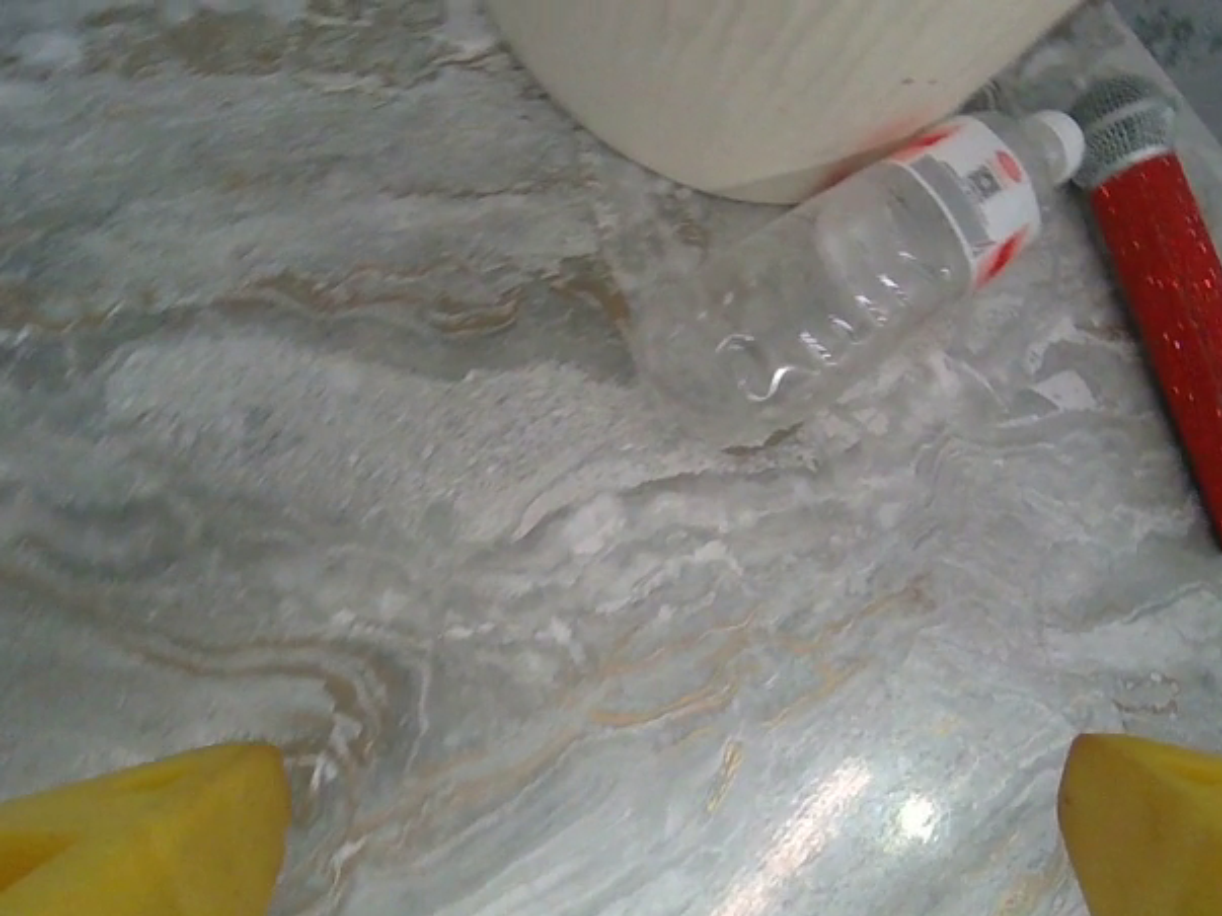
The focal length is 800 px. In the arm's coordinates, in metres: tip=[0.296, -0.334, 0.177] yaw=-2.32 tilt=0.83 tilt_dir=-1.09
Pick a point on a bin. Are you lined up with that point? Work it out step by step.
Bin: at (771, 82)
Spot straight below the gripper: (484, 763)
Gap right in the image ≈ 0.066 m
Gap up in the image ≈ 0.208 m
Image right, in the arm's axes = (cos(yaw), sin(yaw)) = (cos(-2.32), sin(-2.32)) = (-0.681, -0.732)
Image up, in the arm's axes = (-sin(yaw), cos(yaw)) = (0.732, -0.681)
Move = gap right · image right + gap up · image up = 0.066 · (-0.681, -0.732) + 0.208 · (0.732, -0.681) = (0.107, -0.190) m
Goal = tip + move = (0.296, -0.334) + (0.107, -0.190) = (0.403, -0.524) m
Length of the move = √(0.107² + (-0.190)²) = 0.218 m
Lined up (within 0.02 m)? 0.218 ≥ 0.02, so no
